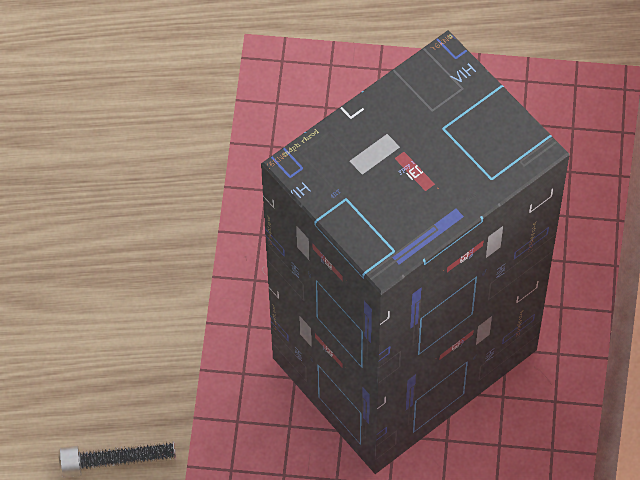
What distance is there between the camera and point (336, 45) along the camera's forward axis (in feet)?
3.708

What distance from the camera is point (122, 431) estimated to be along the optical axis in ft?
3.441

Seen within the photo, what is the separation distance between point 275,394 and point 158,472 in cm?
5.9

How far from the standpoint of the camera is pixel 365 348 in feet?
3.084

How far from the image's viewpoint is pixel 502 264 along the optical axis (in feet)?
3.115

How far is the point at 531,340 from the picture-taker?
41.21 inches

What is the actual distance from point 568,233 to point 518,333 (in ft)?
0.253

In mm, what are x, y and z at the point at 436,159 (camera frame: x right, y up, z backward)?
(42, 29, -907)

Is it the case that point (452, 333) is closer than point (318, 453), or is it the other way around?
point (452, 333)

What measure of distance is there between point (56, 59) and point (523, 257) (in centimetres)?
27.1

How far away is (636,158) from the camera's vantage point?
105.7 cm

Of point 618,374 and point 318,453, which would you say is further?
point 318,453

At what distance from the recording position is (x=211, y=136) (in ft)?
3.644

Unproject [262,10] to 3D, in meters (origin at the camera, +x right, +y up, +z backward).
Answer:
(-0.026, 0.103, -1.139)

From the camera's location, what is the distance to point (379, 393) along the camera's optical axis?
0.964 metres

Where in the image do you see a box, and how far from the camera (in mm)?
[411,248], 892 mm

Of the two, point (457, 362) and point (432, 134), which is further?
point (457, 362)

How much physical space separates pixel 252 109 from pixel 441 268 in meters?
0.231
